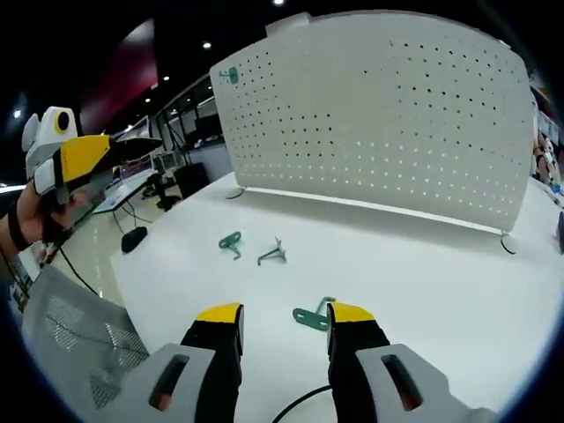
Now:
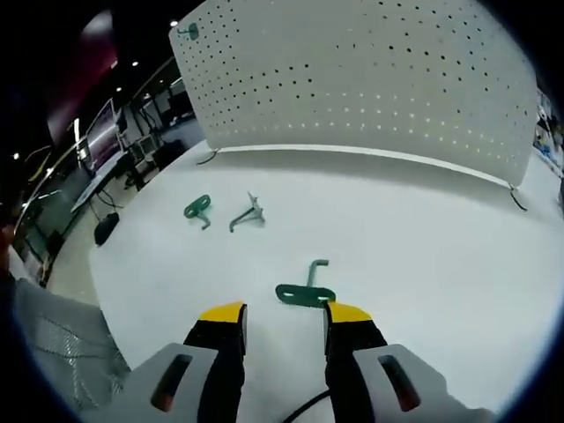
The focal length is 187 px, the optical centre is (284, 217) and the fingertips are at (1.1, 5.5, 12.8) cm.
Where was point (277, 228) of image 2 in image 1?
[297, 267]
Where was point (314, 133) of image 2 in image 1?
[333, 188]
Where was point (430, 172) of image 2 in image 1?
[430, 227]
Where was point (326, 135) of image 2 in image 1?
[345, 191]
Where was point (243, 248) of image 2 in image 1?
[267, 280]
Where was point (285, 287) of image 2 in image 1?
[299, 311]
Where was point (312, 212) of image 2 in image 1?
[325, 258]
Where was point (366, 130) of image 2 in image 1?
[379, 189]
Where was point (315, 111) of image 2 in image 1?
[336, 169]
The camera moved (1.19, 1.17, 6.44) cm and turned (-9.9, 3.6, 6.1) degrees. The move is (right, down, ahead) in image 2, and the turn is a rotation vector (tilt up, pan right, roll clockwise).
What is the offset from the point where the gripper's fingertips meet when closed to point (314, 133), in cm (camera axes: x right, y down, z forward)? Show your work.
Same point in image 1: (333, 188)
Lens distortion: too large to triangulate
Depth ~ 29.5 cm
Right of the camera ~ 5.0 cm
Down from the camera ~ -14.5 cm
Offset = (right, down, depth) - fingertips = (5.0, -14.5, 29.5) - (1.1, 5.5, 12.8) = (3.9, -20.0, 16.7) cm
Would the fingertips close on that exact spot? no
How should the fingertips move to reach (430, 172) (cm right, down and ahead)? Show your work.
Same point in image 1: (430, 227)
Lens distortion: too large to triangulate
Depth ~ 21.1 cm
Right of the camera ~ 21.9 cm
Down from the camera ~ -6.8 cm
Offset = (right, down, depth) - fingertips = (21.9, -6.8, 21.1) - (1.1, 5.5, 12.8) = (20.8, -12.3, 8.3) cm
Would the fingertips close on that exact spot? no
